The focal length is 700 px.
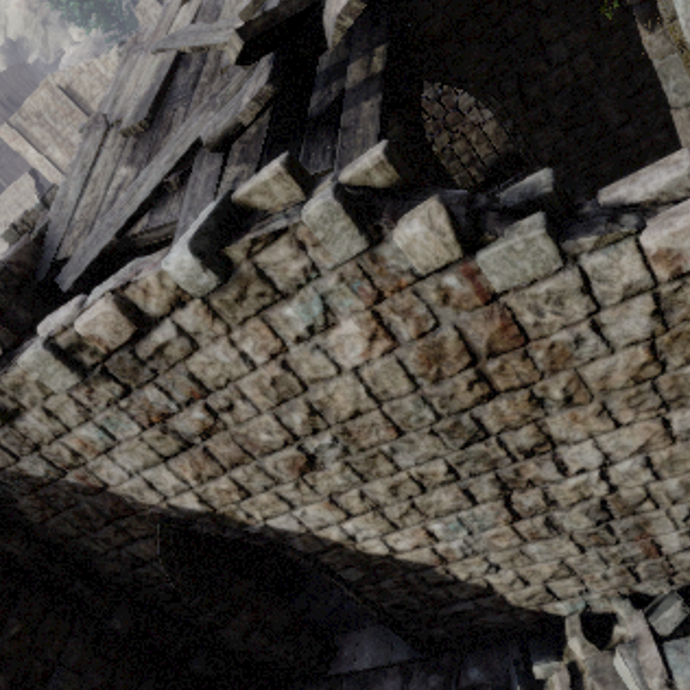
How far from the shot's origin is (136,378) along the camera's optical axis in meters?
6.50

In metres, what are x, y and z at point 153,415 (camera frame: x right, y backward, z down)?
(-1.83, -6.80, 0.72)

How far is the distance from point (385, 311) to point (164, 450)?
3.01 meters

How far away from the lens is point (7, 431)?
24.2 feet

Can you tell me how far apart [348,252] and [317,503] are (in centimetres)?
319

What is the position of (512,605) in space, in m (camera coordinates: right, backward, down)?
(2.05, -8.10, 3.21)

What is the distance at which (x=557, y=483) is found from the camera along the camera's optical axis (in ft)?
21.0

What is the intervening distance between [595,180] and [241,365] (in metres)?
11.0

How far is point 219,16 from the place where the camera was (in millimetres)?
13073

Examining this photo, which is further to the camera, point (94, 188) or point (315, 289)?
point (94, 188)

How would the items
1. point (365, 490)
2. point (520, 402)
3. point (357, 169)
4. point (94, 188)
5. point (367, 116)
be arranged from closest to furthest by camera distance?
1. point (357, 169)
2. point (520, 402)
3. point (365, 490)
4. point (367, 116)
5. point (94, 188)

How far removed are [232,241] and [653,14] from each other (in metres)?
5.85

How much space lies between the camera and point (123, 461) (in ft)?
24.2

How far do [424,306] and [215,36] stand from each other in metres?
8.84

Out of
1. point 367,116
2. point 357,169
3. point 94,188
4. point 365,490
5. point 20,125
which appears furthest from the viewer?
point 20,125

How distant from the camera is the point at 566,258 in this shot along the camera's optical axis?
4826 mm

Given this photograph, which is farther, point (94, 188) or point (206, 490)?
point (94, 188)

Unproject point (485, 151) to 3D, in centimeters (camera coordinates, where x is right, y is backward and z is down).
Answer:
(465, -2364, -614)

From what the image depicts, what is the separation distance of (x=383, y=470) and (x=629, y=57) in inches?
398

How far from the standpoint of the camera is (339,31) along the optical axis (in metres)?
6.92

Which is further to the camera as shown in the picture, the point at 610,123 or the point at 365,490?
the point at 610,123

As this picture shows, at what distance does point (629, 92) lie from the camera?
13.4 meters

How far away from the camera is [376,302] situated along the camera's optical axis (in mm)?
5423
